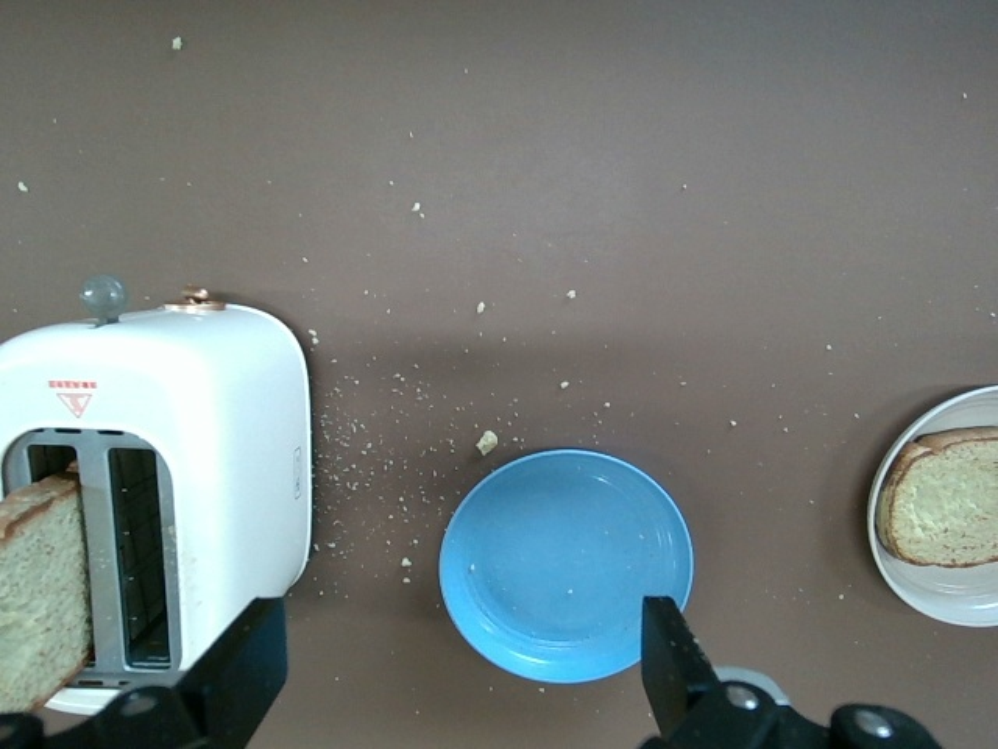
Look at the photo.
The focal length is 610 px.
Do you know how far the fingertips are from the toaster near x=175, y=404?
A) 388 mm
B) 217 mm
B)
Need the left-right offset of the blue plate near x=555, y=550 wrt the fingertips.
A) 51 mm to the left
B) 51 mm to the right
B)
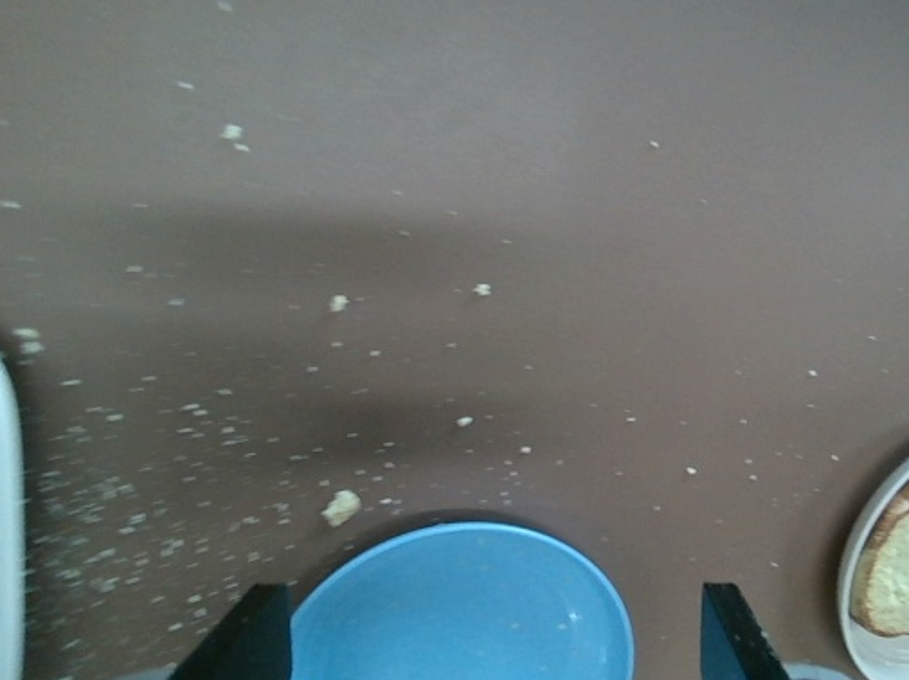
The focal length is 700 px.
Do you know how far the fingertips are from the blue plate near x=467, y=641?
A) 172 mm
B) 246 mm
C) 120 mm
B)
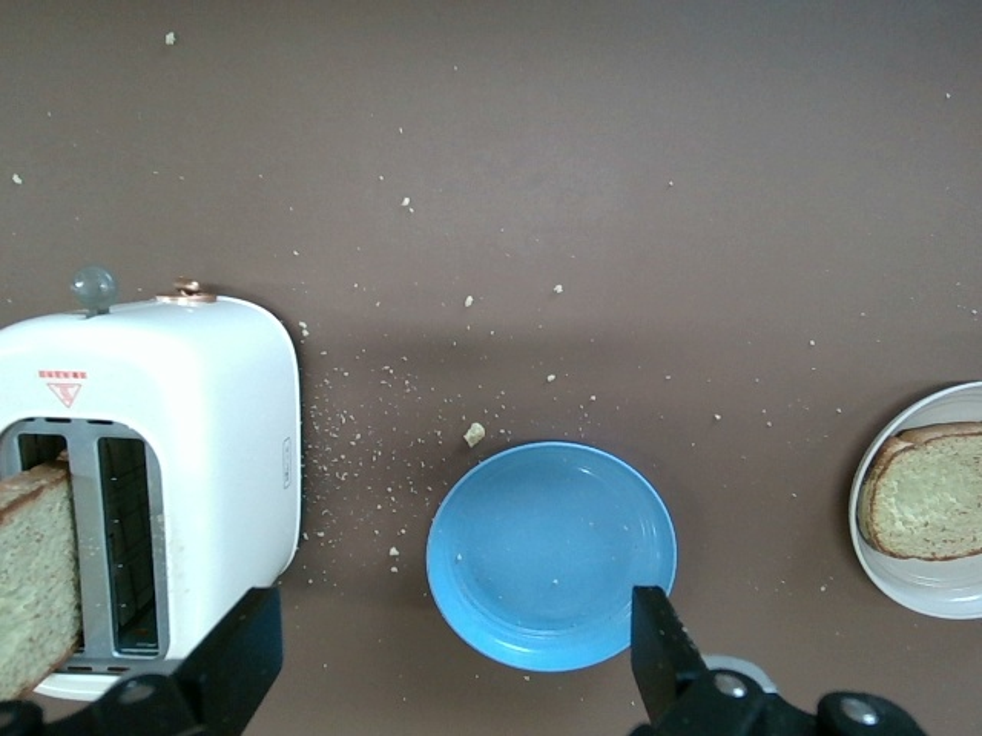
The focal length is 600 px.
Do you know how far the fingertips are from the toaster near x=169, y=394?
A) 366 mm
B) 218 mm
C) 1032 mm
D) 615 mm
B)
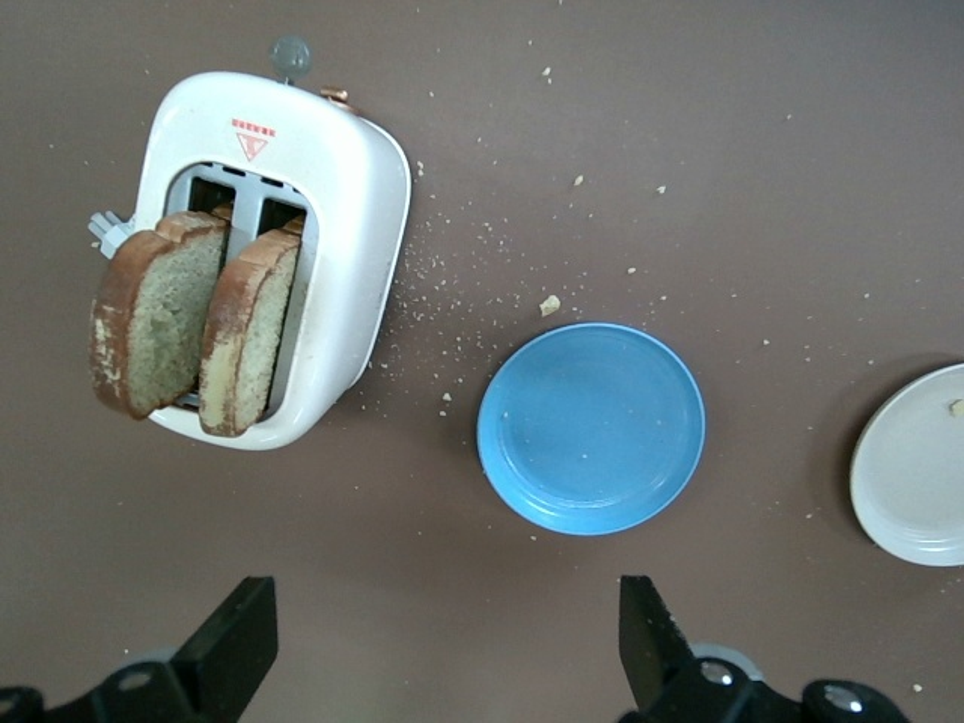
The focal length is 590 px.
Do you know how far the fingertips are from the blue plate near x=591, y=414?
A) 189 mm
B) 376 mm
B)
